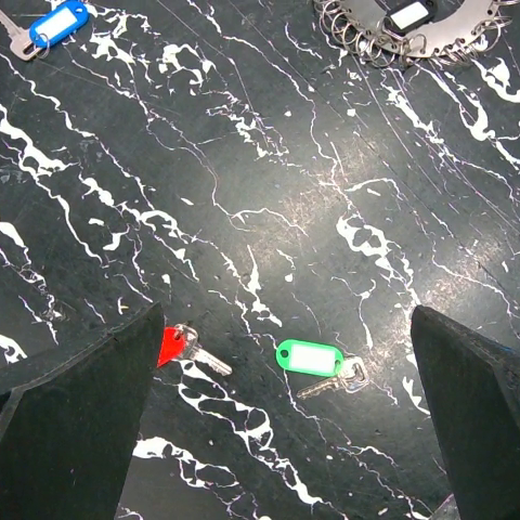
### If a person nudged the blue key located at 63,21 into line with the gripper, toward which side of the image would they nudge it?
right

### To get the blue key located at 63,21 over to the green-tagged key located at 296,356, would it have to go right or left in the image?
right

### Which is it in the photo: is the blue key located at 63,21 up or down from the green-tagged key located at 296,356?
up

